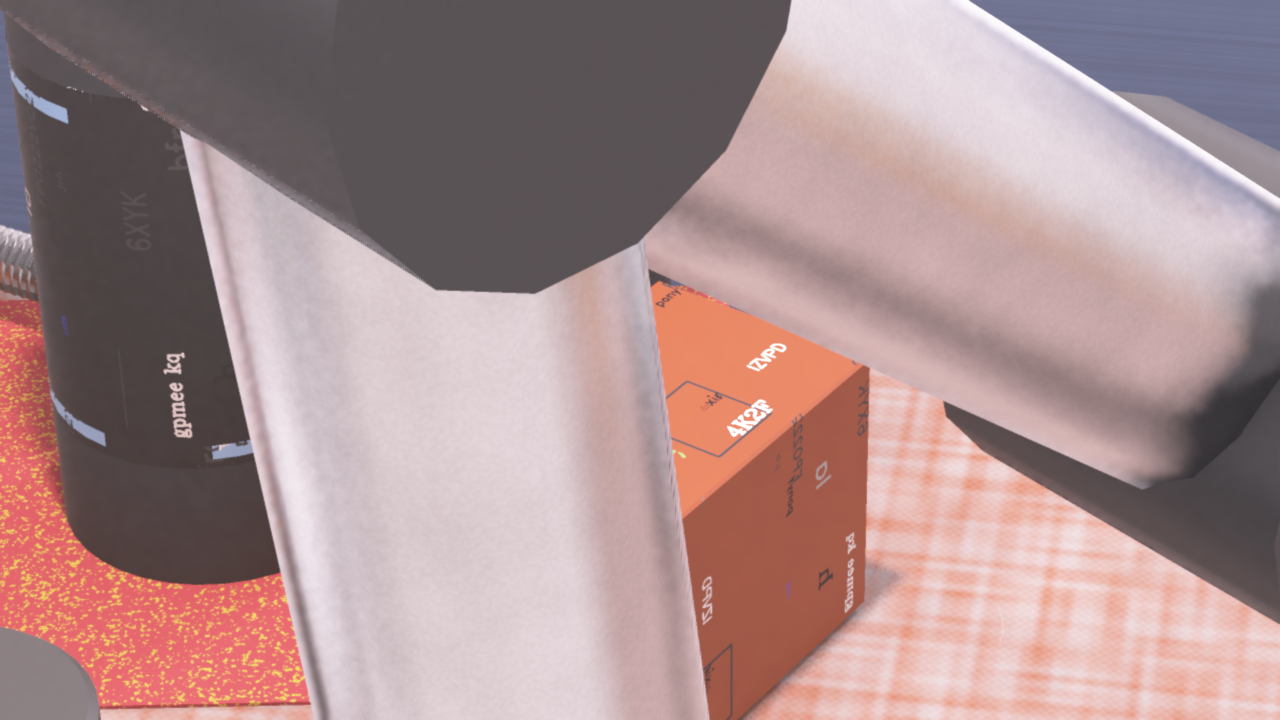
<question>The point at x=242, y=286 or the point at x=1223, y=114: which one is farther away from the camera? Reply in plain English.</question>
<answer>When the point at x=242, y=286 and the point at x=1223, y=114 are compared by camera distance, the farther is the point at x=1223, y=114.</answer>
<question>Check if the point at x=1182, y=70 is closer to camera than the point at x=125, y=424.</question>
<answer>no</answer>
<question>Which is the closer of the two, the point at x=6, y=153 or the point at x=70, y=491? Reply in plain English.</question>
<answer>Measured from the camera, the closer of the point at x=6, y=153 and the point at x=70, y=491 is the point at x=70, y=491.</answer>
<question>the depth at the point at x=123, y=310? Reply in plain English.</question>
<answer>The image puts the point at x=123, y=310 at a depth of 98.2 cm.</answer>
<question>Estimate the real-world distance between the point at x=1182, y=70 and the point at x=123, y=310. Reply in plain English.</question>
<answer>The real-world distance between the point at x=1182, y=70 and the point at x=123, y=310 is approximately 56.9 cm.</answer>
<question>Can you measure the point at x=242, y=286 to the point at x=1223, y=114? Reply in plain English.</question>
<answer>A straight line from the point at x=242, y=286 to the point at x=1223, y=114 would be 96.7 cm long.</answer>
